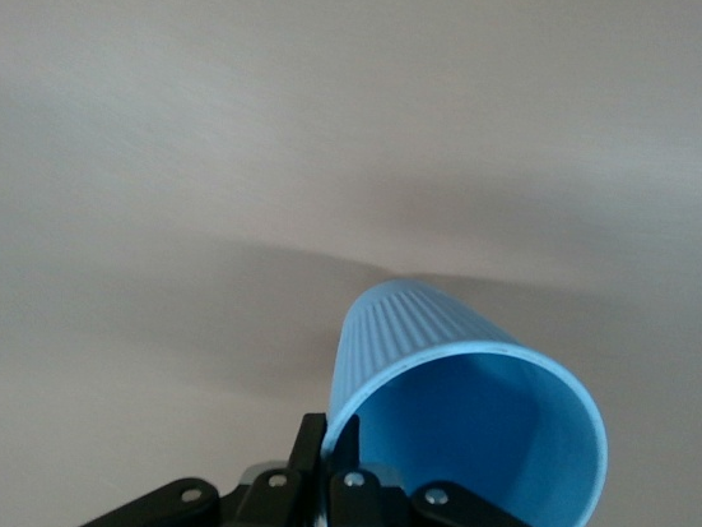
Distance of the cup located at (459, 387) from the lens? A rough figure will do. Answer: 23cm
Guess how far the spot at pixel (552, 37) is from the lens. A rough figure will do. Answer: 23cm
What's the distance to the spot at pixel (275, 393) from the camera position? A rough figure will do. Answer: 26cm
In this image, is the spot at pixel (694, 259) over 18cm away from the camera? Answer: yes
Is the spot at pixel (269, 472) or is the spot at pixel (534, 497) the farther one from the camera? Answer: the spot at pixel (534, 497)
